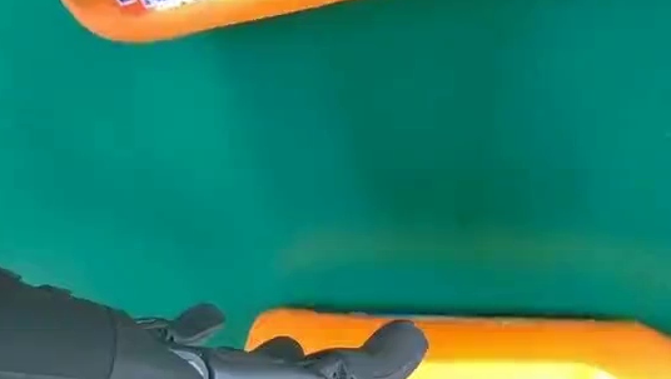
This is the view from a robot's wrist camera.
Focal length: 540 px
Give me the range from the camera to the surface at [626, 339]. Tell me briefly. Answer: Maybe 0.295 metres.
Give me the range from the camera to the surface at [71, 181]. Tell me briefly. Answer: Maybe 0.308 metres.
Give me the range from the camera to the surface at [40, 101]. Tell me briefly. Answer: Maybe 0.276 metres.
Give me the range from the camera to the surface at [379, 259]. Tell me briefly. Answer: Maybe 0.317 metres.
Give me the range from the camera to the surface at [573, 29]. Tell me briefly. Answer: Maybe 0.225 metres.
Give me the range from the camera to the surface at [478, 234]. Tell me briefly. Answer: Maybe 0.297 metres.
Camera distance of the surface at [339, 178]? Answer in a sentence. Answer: It's 0.284 metres away.
